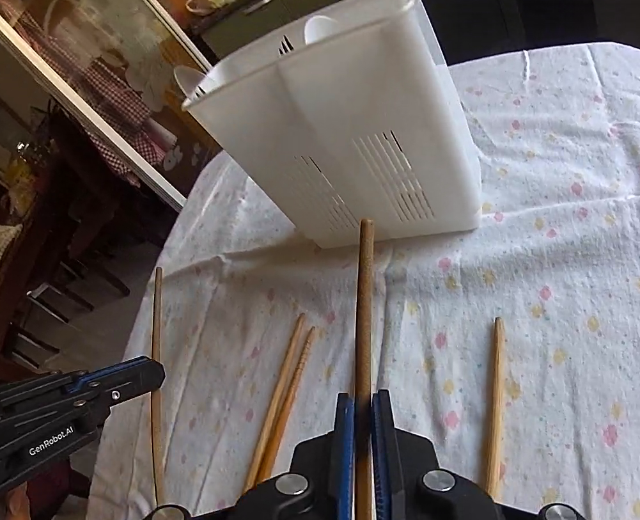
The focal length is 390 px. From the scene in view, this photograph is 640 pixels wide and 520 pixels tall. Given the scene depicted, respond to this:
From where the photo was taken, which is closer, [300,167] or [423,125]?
[423,125]

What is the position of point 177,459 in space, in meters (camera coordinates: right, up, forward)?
(-0.118, -0.154, 0.271)

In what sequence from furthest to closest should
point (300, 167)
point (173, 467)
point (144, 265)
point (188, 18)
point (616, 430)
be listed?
point (144, 265) → point (188, 18) → point (173, 467) → point (300, 167) → point (616, 430)

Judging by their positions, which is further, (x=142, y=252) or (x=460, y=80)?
(x=142, y=252)

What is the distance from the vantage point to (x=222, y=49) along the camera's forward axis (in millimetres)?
1620

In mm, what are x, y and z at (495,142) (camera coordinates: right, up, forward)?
(139, 99, 288)

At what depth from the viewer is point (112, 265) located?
7.950 ft

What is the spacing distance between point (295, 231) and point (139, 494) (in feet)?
0.891

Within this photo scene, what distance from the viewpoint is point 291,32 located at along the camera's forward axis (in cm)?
21.3

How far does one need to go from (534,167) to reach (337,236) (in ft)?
0.517

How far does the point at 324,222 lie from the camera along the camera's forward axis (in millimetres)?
283

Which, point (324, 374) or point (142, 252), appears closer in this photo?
point (324, 374)

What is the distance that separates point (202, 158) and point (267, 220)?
1.160 meters

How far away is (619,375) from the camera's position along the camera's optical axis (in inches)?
5.94

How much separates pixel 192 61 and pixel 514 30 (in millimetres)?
1416

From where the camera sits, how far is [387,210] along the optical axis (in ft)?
0.832

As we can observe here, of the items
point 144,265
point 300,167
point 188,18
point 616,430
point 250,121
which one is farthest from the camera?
point 144,265

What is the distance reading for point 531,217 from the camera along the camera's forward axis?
9.06 inches

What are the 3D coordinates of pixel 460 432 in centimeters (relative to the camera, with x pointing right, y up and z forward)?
(7.2, -8.9, 18.1)

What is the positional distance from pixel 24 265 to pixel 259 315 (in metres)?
1.786

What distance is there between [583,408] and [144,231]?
201.5 centimetres

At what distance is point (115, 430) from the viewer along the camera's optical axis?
13.17 inches

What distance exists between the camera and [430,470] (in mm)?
80
